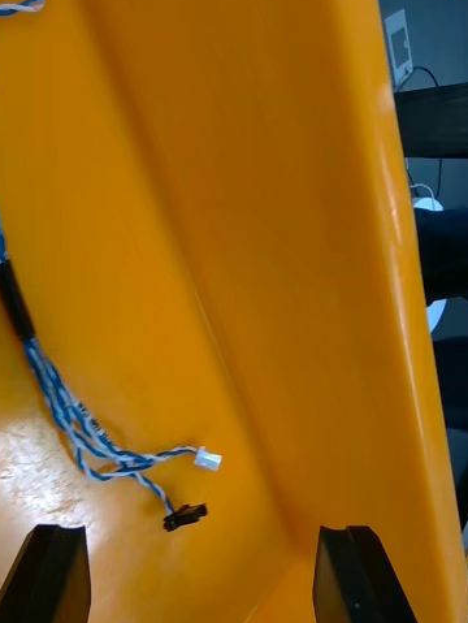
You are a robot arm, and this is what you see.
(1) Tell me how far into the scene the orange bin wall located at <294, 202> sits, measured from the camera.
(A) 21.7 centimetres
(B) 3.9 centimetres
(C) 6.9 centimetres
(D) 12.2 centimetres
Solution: (D) 12.2 centimetres
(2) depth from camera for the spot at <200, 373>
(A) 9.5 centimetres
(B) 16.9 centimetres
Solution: (B) 16.9 centimetres
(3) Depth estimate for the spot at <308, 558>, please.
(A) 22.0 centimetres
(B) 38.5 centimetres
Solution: (A) 22.0 centimetres
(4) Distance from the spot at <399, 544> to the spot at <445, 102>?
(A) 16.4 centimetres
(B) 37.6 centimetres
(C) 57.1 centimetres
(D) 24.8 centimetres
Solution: (D) 24.8 centimetres
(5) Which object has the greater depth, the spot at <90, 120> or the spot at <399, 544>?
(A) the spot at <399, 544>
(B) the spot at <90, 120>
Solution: (A) the spot at <399, 544>
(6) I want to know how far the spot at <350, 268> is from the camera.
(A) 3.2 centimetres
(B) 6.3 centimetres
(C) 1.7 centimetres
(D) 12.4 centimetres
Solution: (D) 12.4 centimetres
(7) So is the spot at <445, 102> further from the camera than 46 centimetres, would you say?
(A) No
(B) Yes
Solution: (A) No
